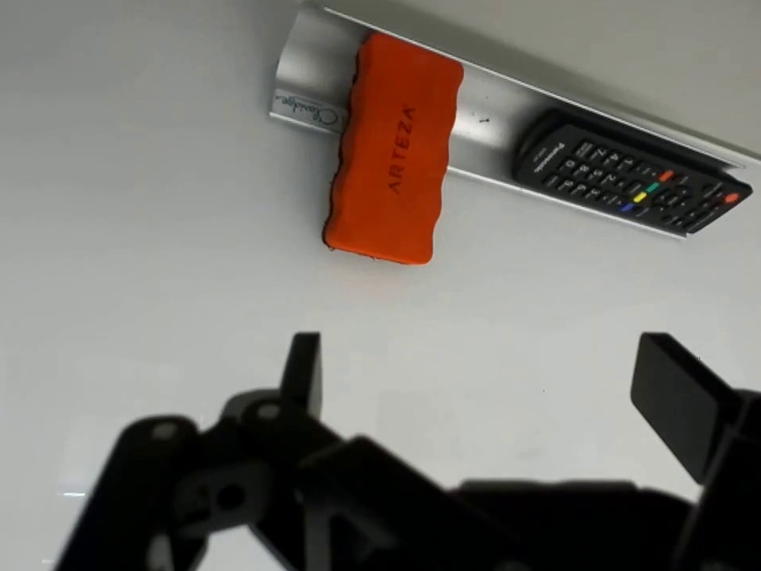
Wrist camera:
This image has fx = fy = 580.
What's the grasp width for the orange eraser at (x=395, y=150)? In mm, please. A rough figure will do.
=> ~57 mm.
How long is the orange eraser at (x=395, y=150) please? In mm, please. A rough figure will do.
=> ~111 mm.
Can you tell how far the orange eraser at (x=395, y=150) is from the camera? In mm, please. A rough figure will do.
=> ~292 mm.
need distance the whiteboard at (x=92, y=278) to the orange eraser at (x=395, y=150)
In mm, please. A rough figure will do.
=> ~162 mm.
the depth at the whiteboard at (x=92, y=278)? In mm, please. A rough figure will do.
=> ~284 mm.
